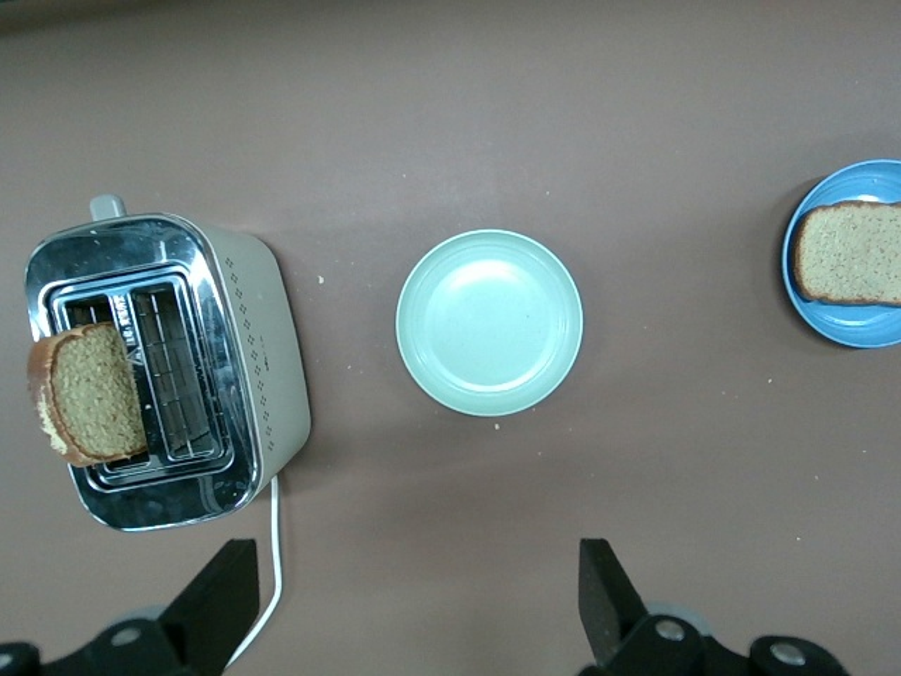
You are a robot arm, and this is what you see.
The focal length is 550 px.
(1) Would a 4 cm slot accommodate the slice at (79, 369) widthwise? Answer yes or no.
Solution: no
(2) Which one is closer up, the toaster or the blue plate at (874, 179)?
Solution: toaster
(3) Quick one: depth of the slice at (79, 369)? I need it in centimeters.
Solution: 40.0
